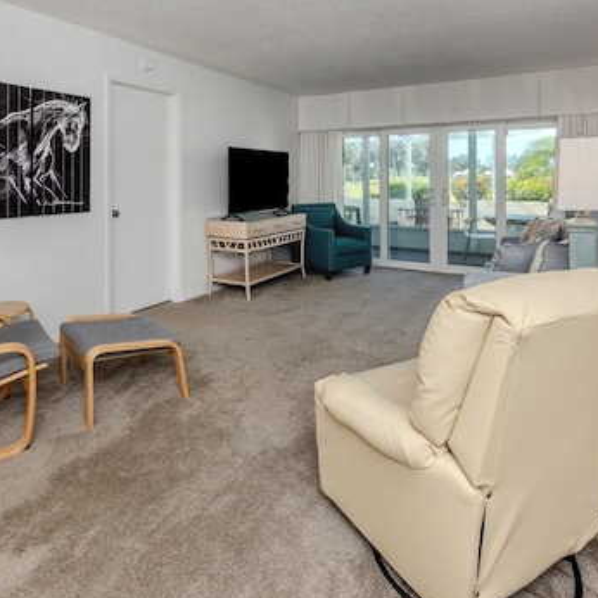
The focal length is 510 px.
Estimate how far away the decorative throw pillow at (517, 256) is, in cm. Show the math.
Edge pixels: (492, 256), (534, 258)
Physical span ≈ 27.7 cm
Span in pixels = √((534 - 492)² + (258 - 256)²) = 42 px
Depth = focal length × physical span / span in pixels = 510 × 27.7 / 42 = 336.4 cm
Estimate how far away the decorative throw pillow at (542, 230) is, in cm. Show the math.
Edge pixels: (522, 234), (563, 234)
Physical span ≈ 31.1 cm
Span in pixels = 563 - 522 = 41 px
Depth = focal length × physical span / span in pixels = 510 × 31.1 / 41 = 386.9 cm
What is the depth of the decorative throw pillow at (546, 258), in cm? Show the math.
Edge pixels: (529, 266), (568, 265)
Physical span ≈ 22.9 cm
Span in pixels = √((568 - 529)² + (266 - 265)²) = 39 px
Depth = focal length × physical span / span in pixels = 510 × 22.9 / 39 = 299.5 cm
